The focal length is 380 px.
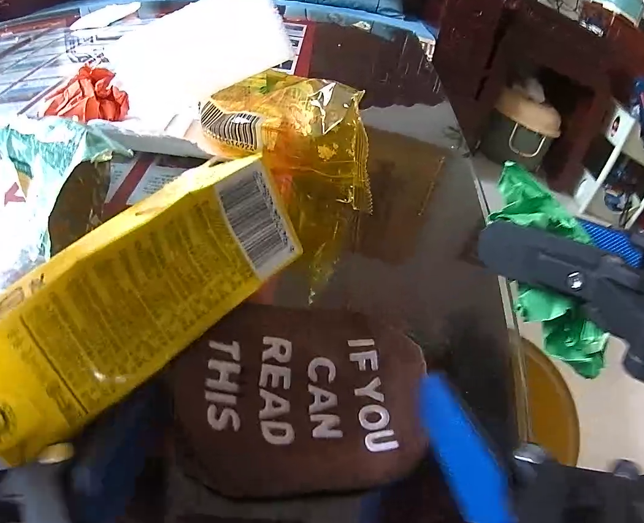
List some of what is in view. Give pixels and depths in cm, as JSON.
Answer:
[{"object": "brown sock", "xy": [299, 396], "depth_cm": 11.5}]

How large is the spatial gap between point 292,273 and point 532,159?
156.7 centimetres

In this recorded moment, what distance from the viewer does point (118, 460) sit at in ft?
0.246

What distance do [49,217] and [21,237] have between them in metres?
0.058

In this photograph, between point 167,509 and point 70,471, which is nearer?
point 70,471

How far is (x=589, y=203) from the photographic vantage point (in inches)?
53.75

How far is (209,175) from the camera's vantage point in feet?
0.397

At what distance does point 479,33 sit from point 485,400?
1.255 metres

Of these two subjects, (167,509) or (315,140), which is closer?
(167,509)

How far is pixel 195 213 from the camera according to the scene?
0.107 metres

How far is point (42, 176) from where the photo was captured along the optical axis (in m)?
0.141

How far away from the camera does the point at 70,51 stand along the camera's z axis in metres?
0.383

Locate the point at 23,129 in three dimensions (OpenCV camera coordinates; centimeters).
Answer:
(-14.5, -6.8, 13.4)

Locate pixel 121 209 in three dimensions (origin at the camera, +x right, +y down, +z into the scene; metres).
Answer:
(-0.108, -0.029, 0.183)

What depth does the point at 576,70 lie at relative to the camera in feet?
3.492

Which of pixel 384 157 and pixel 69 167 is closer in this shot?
pixel 69 167

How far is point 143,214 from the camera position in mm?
101

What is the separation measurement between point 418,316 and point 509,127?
1457 mm
